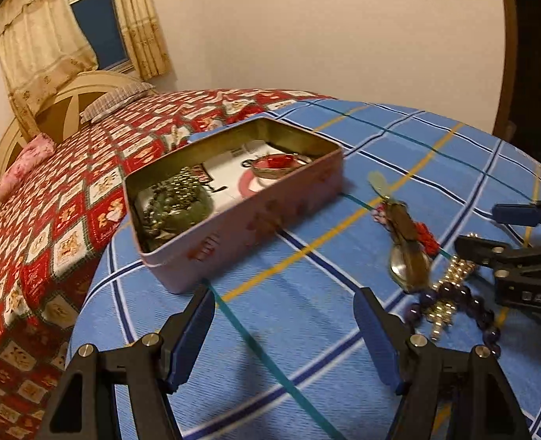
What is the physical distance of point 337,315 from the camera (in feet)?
0.477

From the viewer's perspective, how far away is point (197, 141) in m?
0.275

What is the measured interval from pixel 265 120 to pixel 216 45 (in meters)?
2.193

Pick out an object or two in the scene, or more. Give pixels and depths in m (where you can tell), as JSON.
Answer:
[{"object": "brown-strap watch", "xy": [408, 247], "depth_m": 0.155}, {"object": "dark bead bracelet", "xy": [473, 310]}, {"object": "pink tin", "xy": [249, 227], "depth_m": 0.187}, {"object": "red patterned cover", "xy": [64, 208]}, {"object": "pearl bracelet", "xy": [449, 291]}]

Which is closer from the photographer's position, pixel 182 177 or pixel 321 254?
pixel 321 254

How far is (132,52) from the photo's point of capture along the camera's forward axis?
1.463 metres

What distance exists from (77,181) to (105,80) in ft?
5.671

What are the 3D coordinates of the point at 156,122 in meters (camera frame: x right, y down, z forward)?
(-0.365, -0.312, 0.663)

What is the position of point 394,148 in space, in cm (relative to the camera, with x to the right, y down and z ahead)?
(16.1, -9.5, 27.7)

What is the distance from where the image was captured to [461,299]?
0.117 meters

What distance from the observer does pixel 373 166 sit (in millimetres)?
258

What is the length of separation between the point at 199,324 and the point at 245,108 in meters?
0.477

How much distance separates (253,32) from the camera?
145.2cm

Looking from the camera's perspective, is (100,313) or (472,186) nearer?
(100,313)

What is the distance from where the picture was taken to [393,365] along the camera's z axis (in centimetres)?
6.1

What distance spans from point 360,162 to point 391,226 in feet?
0.381

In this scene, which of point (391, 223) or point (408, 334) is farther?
point (391, 223)

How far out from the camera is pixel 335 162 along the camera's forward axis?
0.211m
